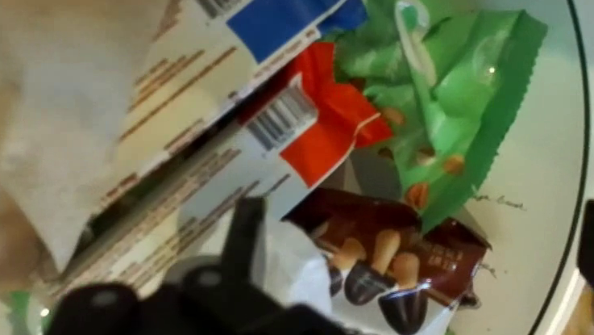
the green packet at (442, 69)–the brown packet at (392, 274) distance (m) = 0.08
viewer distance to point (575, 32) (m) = 0.19
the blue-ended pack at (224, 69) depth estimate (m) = 0.19
